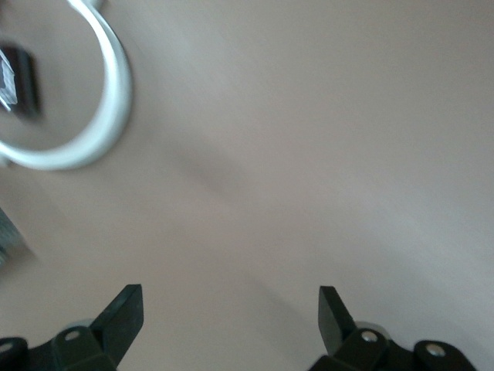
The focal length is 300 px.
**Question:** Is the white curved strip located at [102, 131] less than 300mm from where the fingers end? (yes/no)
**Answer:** Yes

